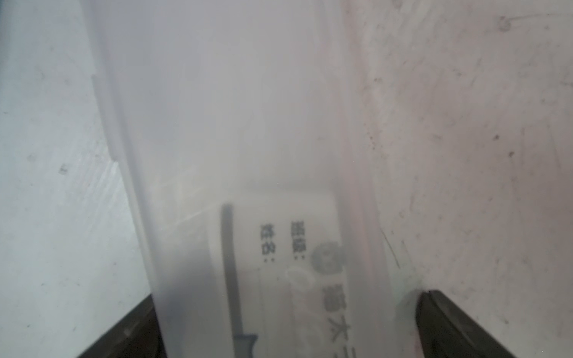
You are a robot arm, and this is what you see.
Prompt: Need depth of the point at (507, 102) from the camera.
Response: That's 0.086 metres.

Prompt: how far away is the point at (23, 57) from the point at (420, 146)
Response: The distance is about 0.145 metres.

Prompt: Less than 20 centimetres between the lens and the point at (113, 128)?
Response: yes

